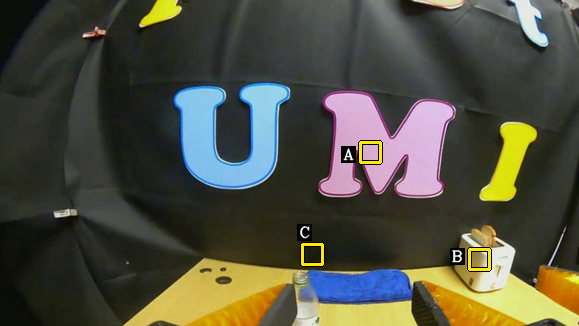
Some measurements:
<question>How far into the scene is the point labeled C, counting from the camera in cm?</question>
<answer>69.0 centimetres, roughly.</answer>
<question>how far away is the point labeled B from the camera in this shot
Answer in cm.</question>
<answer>It's 49.9 centimetres away.</answer>
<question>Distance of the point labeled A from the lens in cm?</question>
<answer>About 59.8 centimetres from the camera.</answer>
